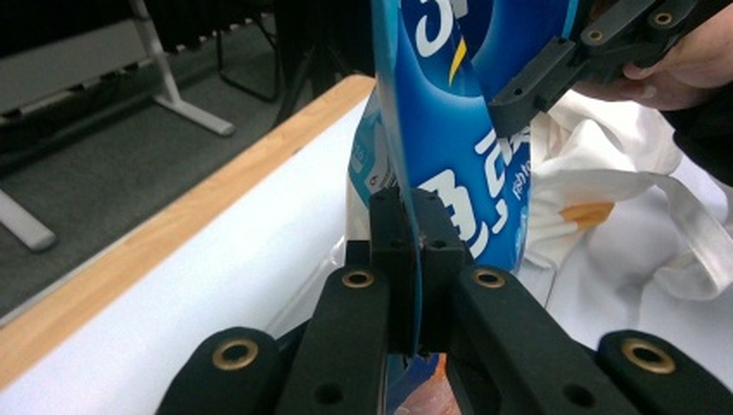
Prompt: the surface at [650, 192] further than 30 inches from cam
Write 1 for yes and 0 for no.
Response: 0

Prompt: depth check: the surface at [90, 182] beyond the surface at [713, 344]? Write 1 for yes and 0 for no.
Response: 1

Prompt: I'm wondering how far the surface at [637, 44] is from the surface at [650, 192]. Report lengths in inches. Roughly is fine.
Response: 15

Prompt: Tell me the distance from the camera to the surface at [637, 44]. Report lengths in inches. Roughly is fine.
Response: 6

Prompt: Need depth of the surface at [491, 16] from the camera. Report lengths in inches. Roughly is fine.
Response: 6

Prompt: What's the distance to the surface at [270, 71] from the camera position? Report lengths in inches. Roughly is fine.
Response: 77

Prompt: how far is the surface at [713, 344] from the surface at [90, 182] in real life
Report lengths in inches. Roughly is fine.
Response: 67

